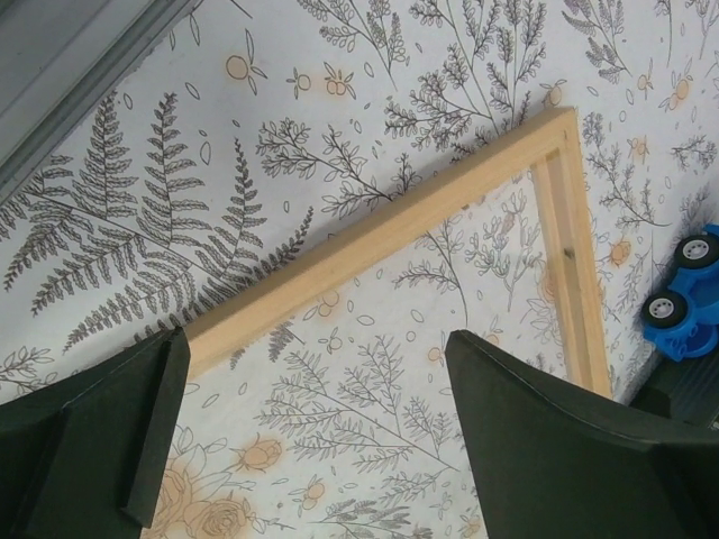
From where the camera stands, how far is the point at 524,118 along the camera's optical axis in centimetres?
25.6

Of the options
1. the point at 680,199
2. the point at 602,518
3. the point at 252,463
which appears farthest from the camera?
the point at 680,199

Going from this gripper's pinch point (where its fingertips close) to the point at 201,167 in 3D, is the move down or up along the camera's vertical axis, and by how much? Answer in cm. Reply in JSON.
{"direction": "up", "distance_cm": 5.9}

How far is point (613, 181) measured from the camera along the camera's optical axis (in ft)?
1.014

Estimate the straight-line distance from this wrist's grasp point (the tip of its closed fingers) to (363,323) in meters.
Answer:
0.092

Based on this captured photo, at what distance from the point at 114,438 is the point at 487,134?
0.709 ft

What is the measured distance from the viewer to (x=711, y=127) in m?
0.347

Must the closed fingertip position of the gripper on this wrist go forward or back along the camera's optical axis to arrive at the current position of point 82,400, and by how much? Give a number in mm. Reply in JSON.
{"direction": "back", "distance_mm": 65}

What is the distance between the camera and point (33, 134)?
0.150m

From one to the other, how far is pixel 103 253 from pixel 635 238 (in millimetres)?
326

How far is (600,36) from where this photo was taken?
10.58 inches

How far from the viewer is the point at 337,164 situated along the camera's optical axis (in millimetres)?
209

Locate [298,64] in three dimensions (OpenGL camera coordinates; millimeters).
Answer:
(-24, 80, -188)

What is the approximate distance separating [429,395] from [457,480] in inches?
3.02

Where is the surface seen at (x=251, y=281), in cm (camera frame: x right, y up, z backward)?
(-4.6, -0.5, -20.3)

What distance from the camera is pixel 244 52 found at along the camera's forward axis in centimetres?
17.7

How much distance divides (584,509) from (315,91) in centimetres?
17.0

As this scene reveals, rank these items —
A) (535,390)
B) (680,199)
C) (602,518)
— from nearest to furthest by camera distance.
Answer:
(602,518), (535,390), (680,199)

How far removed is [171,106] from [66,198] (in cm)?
4.9

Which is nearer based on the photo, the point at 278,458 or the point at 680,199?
the point at 278,458

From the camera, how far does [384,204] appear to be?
227 millimetres

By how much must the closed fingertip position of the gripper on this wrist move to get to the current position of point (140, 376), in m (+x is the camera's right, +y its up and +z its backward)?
(-0.037, -0.004, 0.042)

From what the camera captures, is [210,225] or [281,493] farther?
[281,493]

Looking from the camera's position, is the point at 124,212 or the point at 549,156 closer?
the point at 124,212

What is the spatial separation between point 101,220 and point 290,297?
0.079 meters

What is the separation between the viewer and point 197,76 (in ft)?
0.560

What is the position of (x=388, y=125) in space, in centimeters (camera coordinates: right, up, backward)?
(1.2, 6.4, -21.6)
